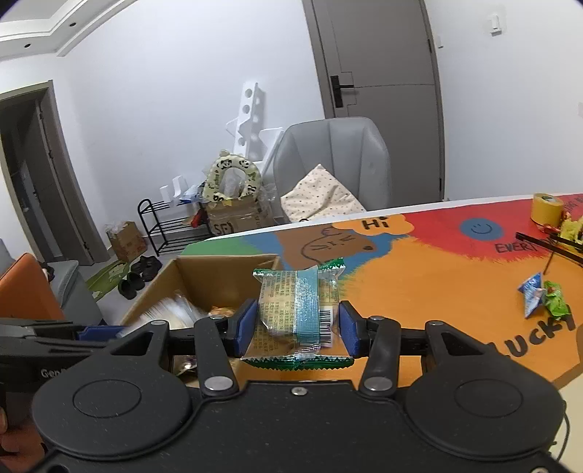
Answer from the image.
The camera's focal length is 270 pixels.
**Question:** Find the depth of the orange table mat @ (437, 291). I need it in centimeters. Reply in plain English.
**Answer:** The distance between the lens and the orange table mat @ (437, 291) is 34.5 centimeters.

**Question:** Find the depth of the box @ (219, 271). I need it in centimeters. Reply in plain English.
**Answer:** The distance between the lens and the box @ (219, 271) is 34.0 centimeters.

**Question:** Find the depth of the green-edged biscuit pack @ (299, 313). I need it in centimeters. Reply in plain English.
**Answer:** The distance between the lens and the green-edged biscuit pack @ (299, 313) is 13.4 centimeters.

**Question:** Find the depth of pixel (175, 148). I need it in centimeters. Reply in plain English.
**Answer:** The distance between the lens and pixel (175, 148) is 194.0 centimeters.

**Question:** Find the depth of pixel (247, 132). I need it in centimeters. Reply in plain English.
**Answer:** The distance between the lens and pixel (247, 132) is 177.6 centimeters.

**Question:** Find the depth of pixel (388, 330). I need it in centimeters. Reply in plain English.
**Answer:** The distance between the lens and pixel (388, 330) is 8.7 centimeters.

